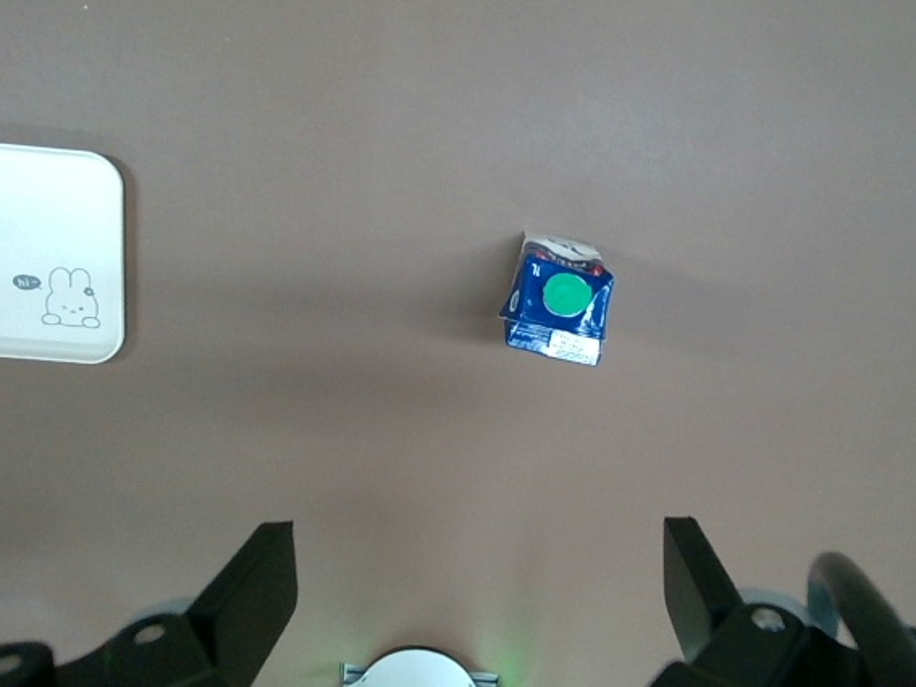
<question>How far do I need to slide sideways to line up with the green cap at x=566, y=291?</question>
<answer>Right by 4.7 centimeters</answer>
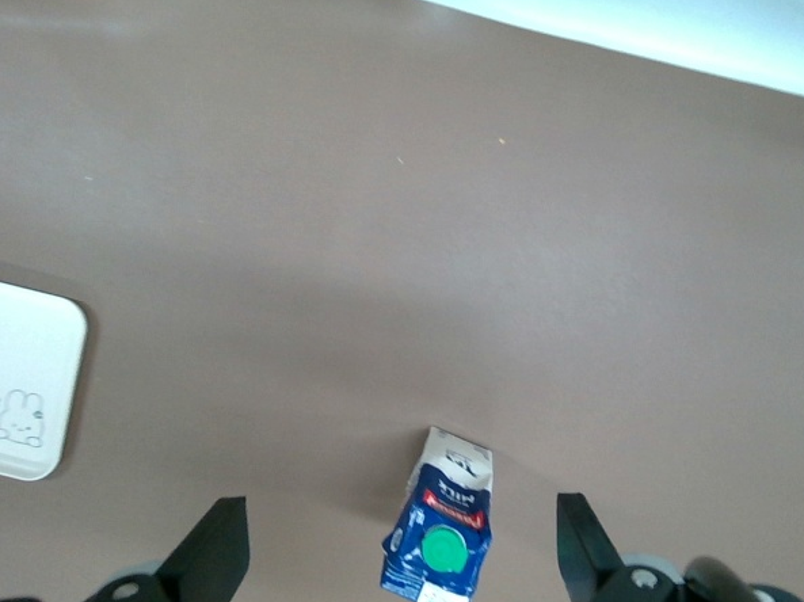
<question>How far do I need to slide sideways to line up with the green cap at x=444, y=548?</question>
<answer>Right by 1.8 centimeters</answer>
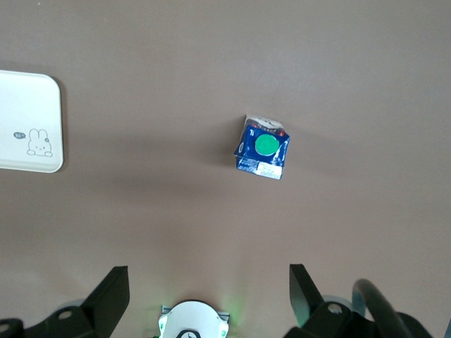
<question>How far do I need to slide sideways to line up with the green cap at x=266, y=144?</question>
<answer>Right by 7.3 centimeters</answer>
